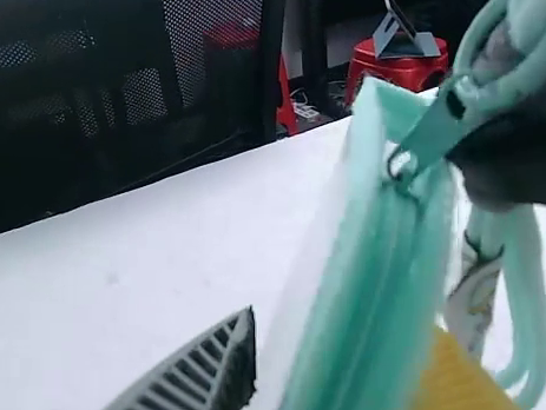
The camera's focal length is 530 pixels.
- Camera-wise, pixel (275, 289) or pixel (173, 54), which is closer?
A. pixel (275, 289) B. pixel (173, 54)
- A
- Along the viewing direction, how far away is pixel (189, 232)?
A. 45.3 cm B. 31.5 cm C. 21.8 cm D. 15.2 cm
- A
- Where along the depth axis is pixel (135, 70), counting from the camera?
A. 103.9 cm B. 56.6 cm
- B
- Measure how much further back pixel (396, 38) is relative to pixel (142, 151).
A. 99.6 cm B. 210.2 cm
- A
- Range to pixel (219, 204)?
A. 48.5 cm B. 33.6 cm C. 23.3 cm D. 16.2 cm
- A
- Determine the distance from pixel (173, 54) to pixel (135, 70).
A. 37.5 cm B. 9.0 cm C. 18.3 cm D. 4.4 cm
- D
